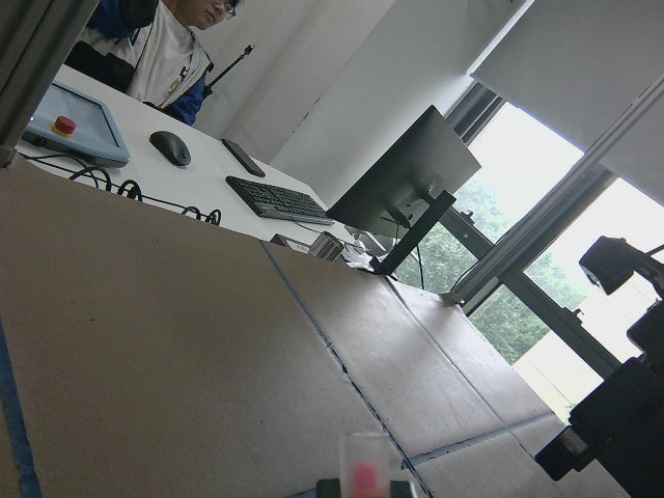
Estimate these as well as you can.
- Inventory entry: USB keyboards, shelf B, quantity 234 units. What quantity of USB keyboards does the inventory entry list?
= The entry lists 234 units of USB keyboards.
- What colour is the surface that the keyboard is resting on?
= The keyboard is resting on a white surface.
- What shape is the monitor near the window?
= The monitor is a flat rectangle.
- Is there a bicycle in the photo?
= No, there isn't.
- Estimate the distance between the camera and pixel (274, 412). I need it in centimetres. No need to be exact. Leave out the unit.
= 46
